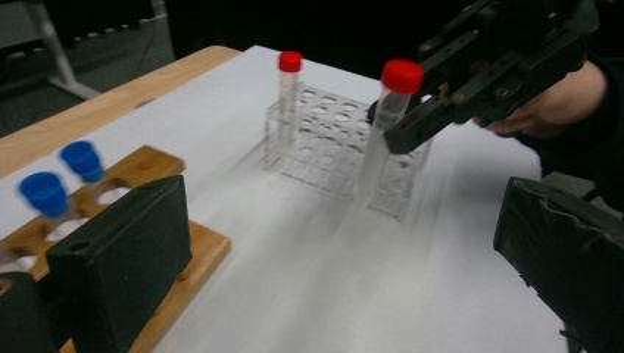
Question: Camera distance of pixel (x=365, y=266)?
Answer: 272 mm, roughly.

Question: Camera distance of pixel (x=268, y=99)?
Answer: 465 mm, roughly.

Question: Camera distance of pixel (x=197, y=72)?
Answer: 546 mm, roughly.

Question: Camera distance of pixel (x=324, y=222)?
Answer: 303 mm, roughly.

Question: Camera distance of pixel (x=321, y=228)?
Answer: 298 mm, roughly.

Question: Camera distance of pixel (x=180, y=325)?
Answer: 220 mm, roughly.

